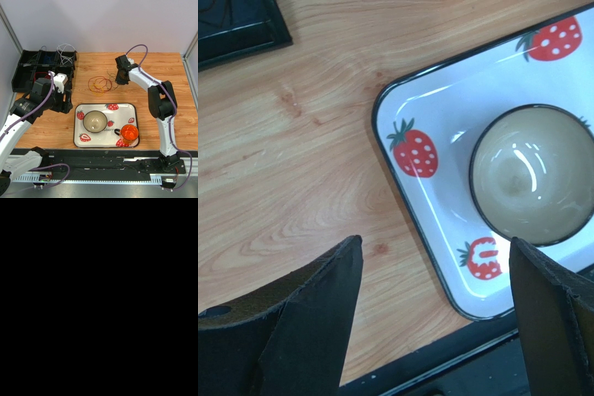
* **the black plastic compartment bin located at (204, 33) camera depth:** 11.6 in
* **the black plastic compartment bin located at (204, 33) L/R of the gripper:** Left
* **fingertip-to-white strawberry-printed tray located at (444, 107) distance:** 9.8 in
